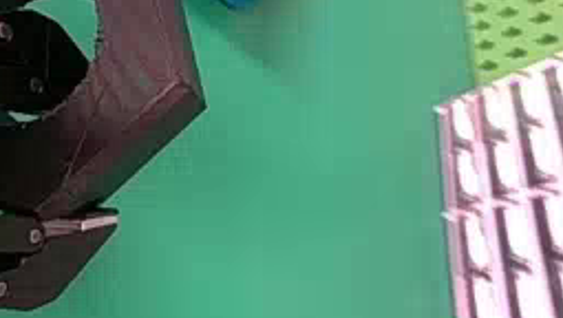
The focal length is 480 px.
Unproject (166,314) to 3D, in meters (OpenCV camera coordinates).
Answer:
(-0.064, 0.088, 0.272)

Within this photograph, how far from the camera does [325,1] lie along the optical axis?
51.7 centimetres

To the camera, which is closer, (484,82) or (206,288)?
(206,288)

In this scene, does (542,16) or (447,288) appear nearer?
(447,288)

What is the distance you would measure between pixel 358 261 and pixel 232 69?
19.6 cm

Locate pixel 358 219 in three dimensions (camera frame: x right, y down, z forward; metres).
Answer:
(0.072, 0.056, 0.437)

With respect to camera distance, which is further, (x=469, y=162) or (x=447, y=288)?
(x=469, y=162)

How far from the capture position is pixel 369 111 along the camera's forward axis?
51.3 cm

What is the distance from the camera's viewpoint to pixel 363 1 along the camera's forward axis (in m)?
0.583

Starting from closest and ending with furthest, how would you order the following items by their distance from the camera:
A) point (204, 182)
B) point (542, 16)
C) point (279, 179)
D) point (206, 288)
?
1. point (206, 288)
2. point (204, 182)
3. point (279, 179)
4. point (542, 16)

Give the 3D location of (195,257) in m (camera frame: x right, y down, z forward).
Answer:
(-0.053, 0.061, 0.298)

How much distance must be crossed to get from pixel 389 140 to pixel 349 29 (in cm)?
13.4

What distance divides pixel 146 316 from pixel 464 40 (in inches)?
29.82

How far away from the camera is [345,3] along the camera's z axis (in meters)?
0.550

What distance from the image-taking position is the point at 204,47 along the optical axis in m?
0.364

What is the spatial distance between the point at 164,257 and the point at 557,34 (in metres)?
0.726

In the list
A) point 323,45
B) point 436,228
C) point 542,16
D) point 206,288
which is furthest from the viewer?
point 542,16

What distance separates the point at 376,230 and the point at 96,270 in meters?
0.273

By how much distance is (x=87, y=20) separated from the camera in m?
0.296

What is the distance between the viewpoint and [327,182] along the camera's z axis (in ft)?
1.376

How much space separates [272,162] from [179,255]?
0.380 feet

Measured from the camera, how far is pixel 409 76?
0.618 meters

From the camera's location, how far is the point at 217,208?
12.71 inches
